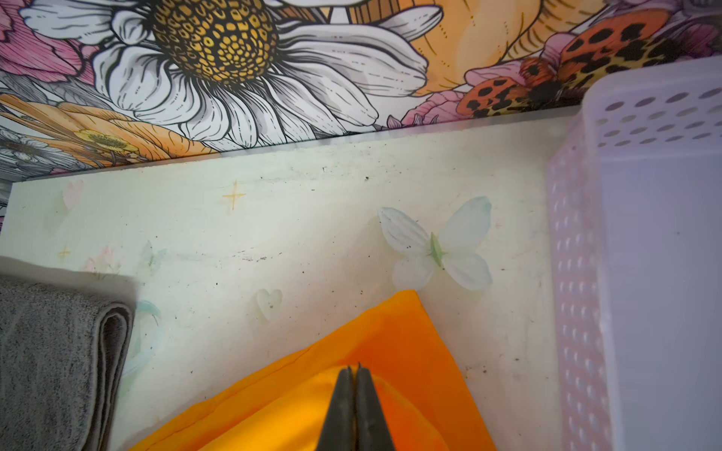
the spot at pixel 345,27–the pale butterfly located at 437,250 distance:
18.3cm
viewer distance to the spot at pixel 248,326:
28.6cm
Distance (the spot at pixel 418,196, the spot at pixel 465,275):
8.3cm
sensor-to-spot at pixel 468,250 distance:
23.2cm
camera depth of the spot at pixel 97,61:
21.4cm
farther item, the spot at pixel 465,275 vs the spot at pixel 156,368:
the spot at pixel 156,368
